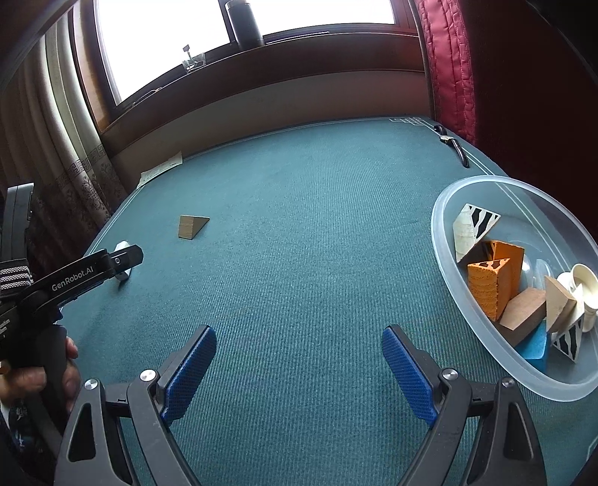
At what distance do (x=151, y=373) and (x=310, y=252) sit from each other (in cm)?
15.4

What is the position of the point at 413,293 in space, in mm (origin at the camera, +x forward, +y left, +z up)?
(149, -81, -22)

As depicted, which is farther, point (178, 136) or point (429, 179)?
point (178, 136)

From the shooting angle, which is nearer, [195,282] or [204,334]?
[204,334]

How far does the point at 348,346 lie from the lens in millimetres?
136

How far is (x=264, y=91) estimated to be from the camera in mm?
461

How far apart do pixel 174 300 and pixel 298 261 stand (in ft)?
0.400

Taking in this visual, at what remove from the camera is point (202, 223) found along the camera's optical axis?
26.1 centimetres

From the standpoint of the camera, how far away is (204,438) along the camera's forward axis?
106 millimetres

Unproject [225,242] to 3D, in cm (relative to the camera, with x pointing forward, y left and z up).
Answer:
(23.0, 7.8, 2.0)

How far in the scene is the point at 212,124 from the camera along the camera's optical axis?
0.517 meters

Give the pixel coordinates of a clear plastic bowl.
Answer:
(445,220)

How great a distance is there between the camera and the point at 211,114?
49.8 centimetres

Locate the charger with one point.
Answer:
[121, 246]

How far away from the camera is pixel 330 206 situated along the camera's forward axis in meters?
0.235

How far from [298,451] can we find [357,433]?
1.36 inches

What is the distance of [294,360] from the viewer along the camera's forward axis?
13.6 centimetres

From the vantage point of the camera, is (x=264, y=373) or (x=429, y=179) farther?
(x=429, y=179)

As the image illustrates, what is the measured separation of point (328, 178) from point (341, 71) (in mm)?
395
